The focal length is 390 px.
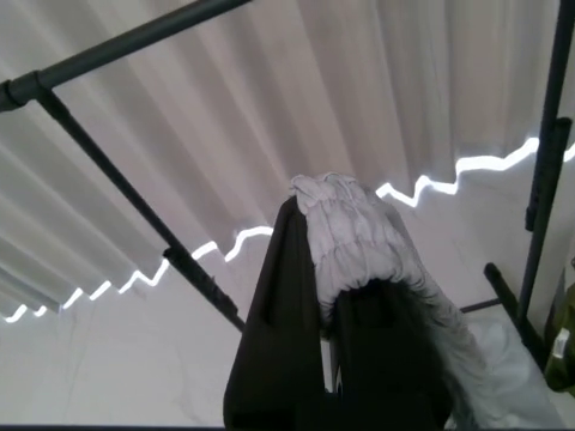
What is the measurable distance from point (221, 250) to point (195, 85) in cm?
74.2

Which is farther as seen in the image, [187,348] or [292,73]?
[187,348]

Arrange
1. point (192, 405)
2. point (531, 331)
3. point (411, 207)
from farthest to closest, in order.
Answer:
point (411, 207), point (192, 405), point (531, 331)

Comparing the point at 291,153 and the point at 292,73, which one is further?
the point at 291,153

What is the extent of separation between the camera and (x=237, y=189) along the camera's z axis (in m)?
1.505

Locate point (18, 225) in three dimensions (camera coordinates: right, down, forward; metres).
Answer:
(-1.052, 0.040, 1.483)

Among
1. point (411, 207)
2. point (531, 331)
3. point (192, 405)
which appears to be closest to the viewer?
point (531, 331)

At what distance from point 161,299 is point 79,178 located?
2.027ft

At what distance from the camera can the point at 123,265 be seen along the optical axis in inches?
68.36

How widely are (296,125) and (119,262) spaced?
3.328ft

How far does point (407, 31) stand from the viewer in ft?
3.743

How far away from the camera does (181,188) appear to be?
1.433m

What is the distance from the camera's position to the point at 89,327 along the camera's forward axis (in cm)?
171.3

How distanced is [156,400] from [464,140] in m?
1.494

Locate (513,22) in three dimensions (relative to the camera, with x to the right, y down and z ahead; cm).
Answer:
(67.5, -57.9, 116.1)

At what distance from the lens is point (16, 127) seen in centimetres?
119.8

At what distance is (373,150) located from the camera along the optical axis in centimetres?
145.0

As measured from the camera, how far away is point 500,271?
4.212 feet

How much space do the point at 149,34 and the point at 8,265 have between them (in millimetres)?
1594

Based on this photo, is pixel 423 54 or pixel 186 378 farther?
pixel 186 378

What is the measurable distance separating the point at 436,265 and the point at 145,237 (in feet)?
3.821

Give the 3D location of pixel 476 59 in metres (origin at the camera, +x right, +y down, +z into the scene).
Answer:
(0.598, -0.495, 1.231)

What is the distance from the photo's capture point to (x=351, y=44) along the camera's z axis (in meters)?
1.157
